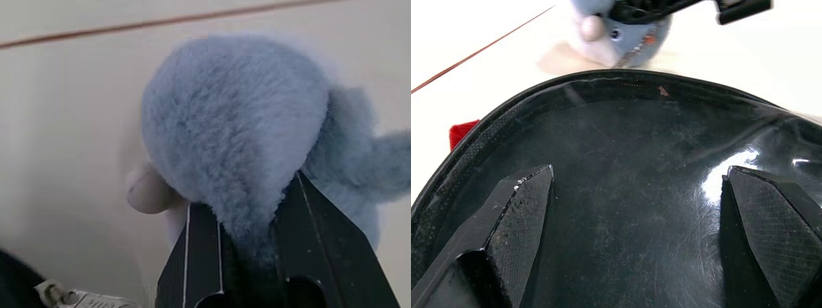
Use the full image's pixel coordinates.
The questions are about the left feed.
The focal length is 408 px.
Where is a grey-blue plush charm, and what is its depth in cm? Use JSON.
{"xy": [240, 129], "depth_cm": 7.3}
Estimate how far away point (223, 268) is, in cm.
6.6
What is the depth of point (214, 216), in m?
0.074
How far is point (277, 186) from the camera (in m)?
0.073
